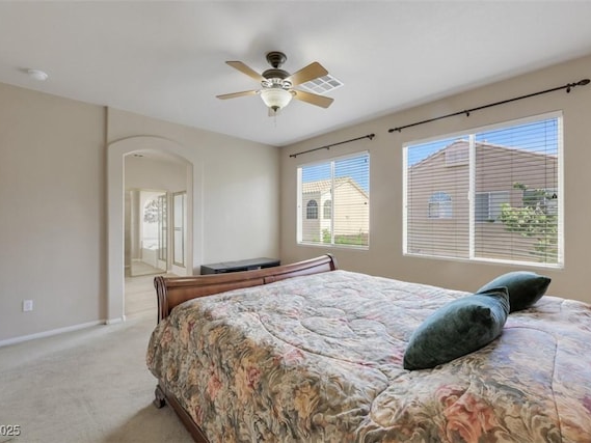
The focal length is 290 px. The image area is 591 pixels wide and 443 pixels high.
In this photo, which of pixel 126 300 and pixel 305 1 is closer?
pixel 305 1

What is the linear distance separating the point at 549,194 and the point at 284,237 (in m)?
4.04

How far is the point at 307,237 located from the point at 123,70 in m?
3.68

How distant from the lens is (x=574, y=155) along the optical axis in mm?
2639

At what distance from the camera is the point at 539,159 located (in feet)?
9.41

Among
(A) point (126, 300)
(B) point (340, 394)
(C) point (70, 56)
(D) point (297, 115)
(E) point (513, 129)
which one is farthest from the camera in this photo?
(A) point (126, 300)

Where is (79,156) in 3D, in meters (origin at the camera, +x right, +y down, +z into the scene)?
(-2.67, -0.81, 3.52)

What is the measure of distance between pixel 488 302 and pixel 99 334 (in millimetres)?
3897

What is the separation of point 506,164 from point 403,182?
44.5 inches

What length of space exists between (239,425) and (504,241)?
3167 millimetres

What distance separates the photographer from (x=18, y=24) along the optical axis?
213cm

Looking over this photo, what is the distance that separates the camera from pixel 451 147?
11.4ft

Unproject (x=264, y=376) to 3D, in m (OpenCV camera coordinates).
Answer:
(-0.13, 0.63, 1.17)

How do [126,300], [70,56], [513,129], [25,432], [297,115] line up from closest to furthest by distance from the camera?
1. [25,432]
2. [70,56]
3. [513,129]
4. [297,115]
5. [126,300]

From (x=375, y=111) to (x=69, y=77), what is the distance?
140 inches

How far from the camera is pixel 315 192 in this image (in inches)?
207

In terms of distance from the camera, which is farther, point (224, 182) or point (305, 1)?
point (224, 182)

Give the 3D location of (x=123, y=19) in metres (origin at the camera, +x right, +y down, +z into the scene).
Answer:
(-1.26, -1.48, 2.09)

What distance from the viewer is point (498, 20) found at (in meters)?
2.11

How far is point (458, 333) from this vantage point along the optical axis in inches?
40.3

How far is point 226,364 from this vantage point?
1.37 m

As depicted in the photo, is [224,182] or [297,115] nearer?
[297,115]

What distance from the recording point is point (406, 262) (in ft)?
12.5
